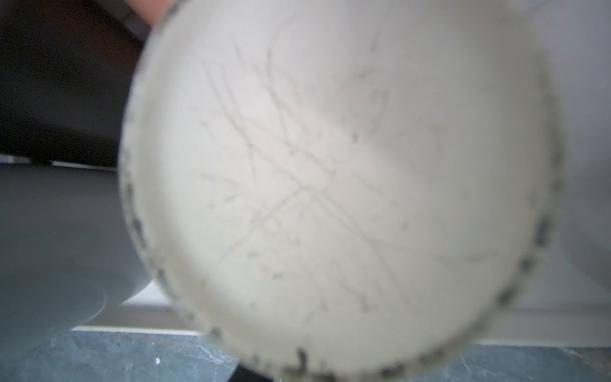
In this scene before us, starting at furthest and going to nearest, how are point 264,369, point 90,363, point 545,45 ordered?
1. point 90,363
2. point 545,45
3. point 264,369

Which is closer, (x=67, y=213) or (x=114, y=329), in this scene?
(x=67, y=213)

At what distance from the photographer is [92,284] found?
99mm

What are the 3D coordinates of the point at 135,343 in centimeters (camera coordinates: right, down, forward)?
(-10.9, 9.7, 14.3)

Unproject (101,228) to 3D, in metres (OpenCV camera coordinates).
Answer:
(-0.094, 0.017, 0.102)

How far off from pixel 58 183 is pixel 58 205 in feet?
0.04

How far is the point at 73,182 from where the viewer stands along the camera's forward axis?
0.334 ft

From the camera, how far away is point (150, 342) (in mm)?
142

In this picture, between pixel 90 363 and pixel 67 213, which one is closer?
pixel 67 213

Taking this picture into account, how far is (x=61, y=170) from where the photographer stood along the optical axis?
102mm

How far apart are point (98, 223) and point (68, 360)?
0.12 m

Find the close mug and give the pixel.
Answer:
(330, 185)

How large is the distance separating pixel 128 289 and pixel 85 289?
0.03 metres

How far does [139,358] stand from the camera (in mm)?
142

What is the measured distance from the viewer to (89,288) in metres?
0.10

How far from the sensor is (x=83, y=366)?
0.481 feet

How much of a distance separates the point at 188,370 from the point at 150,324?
0.04 meters

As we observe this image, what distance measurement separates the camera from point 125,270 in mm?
115
